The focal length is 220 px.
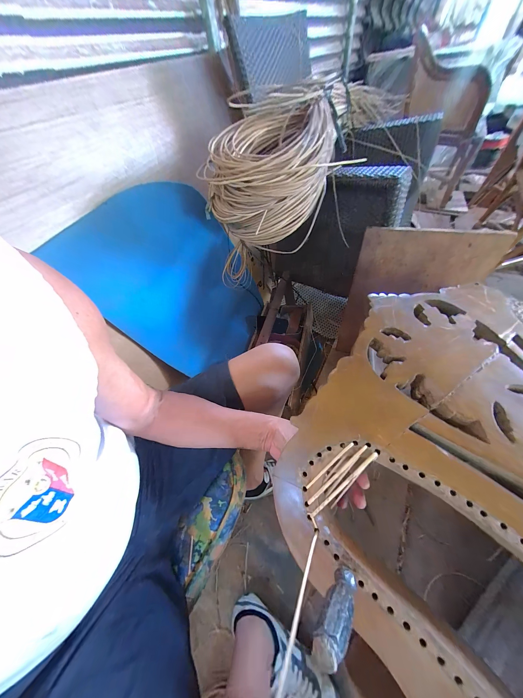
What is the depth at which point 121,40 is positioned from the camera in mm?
508

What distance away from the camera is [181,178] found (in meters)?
0.710

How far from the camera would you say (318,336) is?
1.086m

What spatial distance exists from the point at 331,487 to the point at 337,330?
0.842 m

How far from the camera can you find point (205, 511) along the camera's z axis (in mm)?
418

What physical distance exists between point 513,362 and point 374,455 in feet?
0.744

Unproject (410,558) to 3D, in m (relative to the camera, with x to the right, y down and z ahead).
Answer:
(0.405, 0.567, 0.598)

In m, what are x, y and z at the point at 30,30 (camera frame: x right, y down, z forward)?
(-0.449, -0.620, 0.430)

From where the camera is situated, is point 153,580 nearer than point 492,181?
Yes

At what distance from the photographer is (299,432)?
0.982ft

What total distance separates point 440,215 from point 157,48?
168.1cm

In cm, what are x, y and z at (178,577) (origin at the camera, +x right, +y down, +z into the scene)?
(-13.9, 37.9, 36.6)

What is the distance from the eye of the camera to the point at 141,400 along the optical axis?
0.324 m

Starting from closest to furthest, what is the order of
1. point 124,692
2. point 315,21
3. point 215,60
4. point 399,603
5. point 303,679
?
point 399,603 → point 124,692 → point 303,679 → point 215,60 → point 315,21

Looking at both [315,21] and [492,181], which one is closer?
[315,21]

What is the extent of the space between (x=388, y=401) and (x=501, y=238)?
0.583 m

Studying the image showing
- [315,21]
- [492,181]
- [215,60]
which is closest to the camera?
[215,60]

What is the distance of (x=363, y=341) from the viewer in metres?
0.321

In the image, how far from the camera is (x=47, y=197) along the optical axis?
0.501 meters

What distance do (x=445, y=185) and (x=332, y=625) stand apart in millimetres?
2328

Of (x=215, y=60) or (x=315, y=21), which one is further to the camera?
(x=315, y=21)

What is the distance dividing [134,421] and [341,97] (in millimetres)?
1077

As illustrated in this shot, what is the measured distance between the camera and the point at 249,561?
24.67 inches
